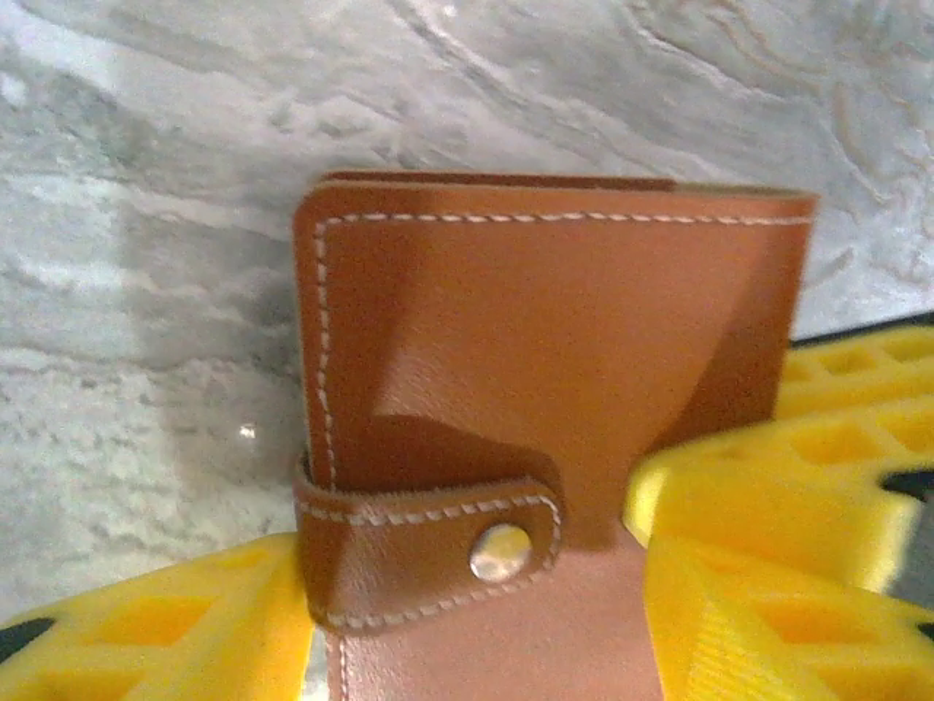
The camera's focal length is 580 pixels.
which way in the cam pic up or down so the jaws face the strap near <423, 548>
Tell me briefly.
Up, in its own frame.
